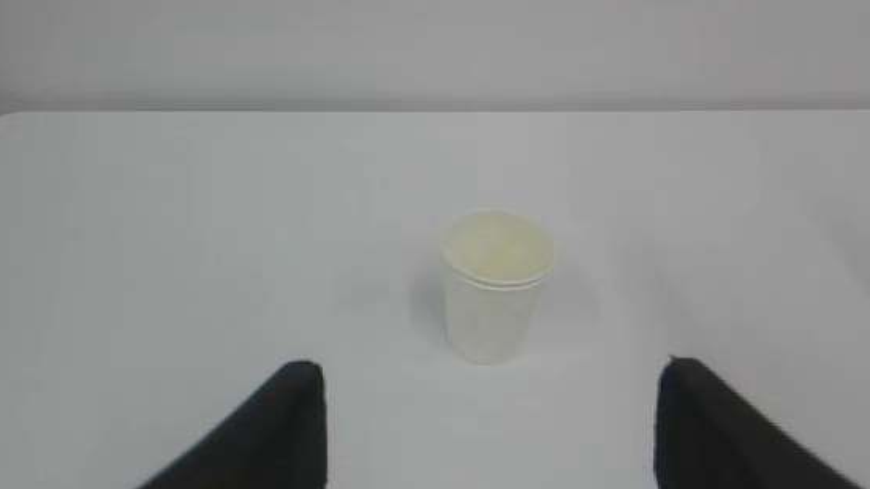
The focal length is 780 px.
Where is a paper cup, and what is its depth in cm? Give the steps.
Location: (497, 252)
Opposite edges: (458, 353), (512, 214)
Span in the image = √((512 - 458)² + (353 - 214)²) = 149 px
Actual span ≈ 10.0 cm
Distance = focal length · actual span / span in the image = 780 · 10.0 / 149 = 52.3 cm
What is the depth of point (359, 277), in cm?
57.8
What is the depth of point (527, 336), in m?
0.551
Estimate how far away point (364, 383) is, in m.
0.506
